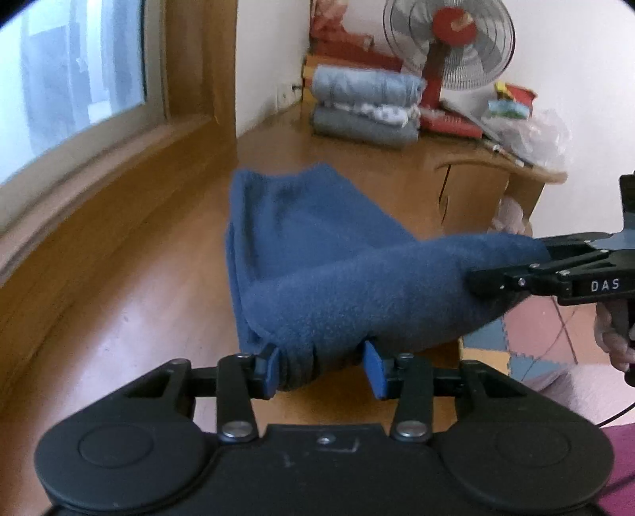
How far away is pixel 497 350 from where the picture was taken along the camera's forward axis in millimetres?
1209

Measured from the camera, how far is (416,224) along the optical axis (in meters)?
0.419

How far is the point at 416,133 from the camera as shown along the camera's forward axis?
627 millimetres

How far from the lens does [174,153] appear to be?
39.4cm

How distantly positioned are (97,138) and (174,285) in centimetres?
28.0

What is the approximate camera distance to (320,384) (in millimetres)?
219

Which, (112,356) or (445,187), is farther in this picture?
(445,187)

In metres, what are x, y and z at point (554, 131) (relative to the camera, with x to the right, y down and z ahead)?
(0.858, -0.510, 0.796)

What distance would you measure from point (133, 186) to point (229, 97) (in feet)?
1.033

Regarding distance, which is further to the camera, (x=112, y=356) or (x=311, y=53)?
(x=311, y=53)

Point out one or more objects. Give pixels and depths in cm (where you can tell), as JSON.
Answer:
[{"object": "window", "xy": [60, 72]}, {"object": "dark blue fleece garment", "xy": [330, 258]}, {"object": "red fan", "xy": [449, 44], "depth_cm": 68.9}, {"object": "wooden table", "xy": [139, 318], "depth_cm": 24.9}]

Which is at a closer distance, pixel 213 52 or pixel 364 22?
pixel 213 52

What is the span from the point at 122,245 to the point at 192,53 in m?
0.375

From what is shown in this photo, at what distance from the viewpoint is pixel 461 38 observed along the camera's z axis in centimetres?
65.4

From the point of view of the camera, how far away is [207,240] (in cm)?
34.9

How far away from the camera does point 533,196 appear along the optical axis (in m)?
1.093

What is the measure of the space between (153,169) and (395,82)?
54.0cm

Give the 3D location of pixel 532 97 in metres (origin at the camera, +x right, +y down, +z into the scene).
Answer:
(0.850, -0.705, 0.869)
